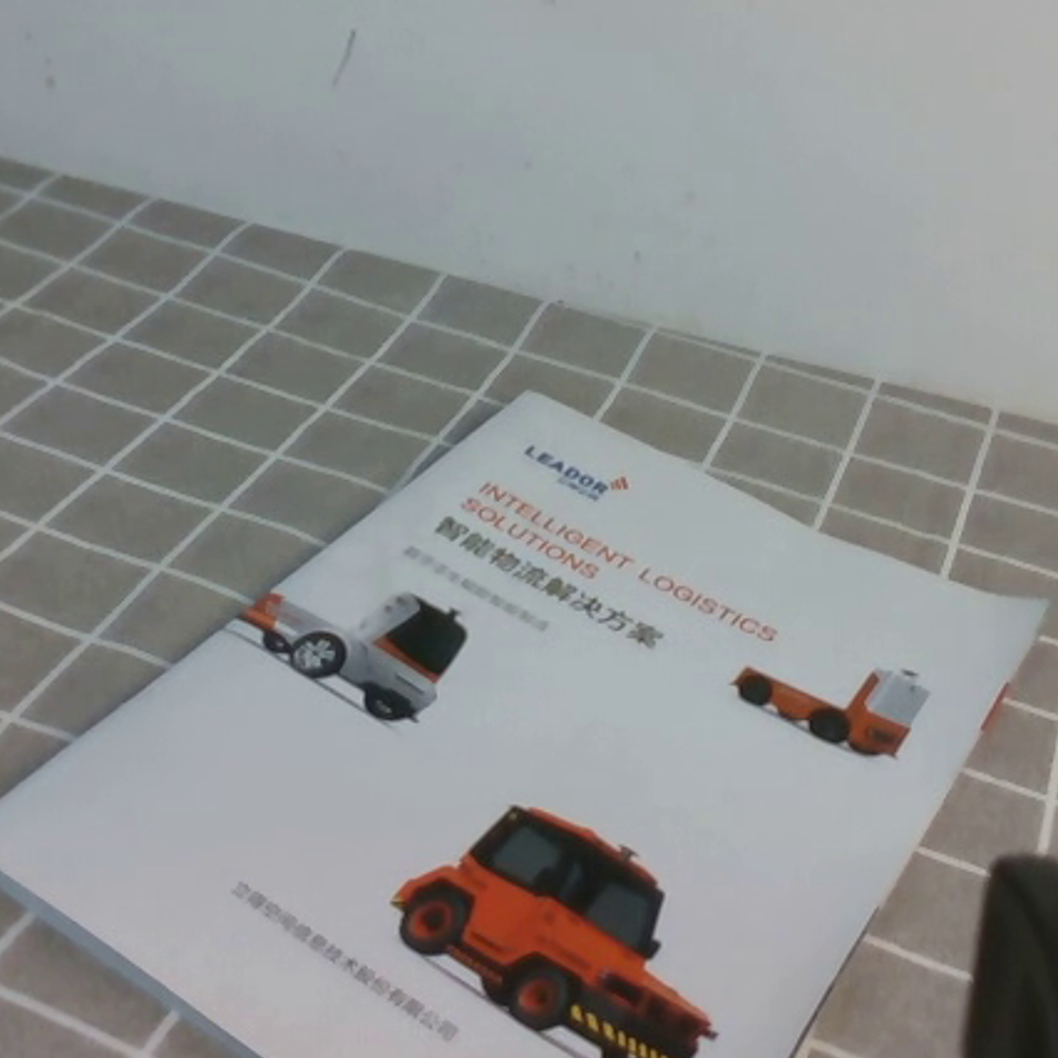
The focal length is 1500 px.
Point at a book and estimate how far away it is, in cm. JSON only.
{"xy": [525, 815], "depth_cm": 44.3}
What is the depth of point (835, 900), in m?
0.43
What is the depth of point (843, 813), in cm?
45.6
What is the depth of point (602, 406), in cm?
62.8
